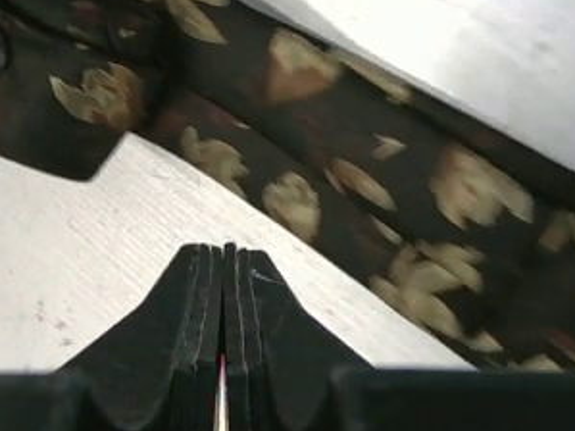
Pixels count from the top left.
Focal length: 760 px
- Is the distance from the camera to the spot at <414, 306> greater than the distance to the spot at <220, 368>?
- yep
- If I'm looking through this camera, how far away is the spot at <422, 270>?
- approx. 22.3 cm
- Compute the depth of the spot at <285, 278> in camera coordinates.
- approx. 26.1 cm
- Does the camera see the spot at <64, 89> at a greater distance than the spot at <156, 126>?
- nope
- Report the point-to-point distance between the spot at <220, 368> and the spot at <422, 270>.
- approx. 14.0 cm
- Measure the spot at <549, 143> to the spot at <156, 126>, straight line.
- approx. 12.1 cm
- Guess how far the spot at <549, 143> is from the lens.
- approx. 21.0 cm
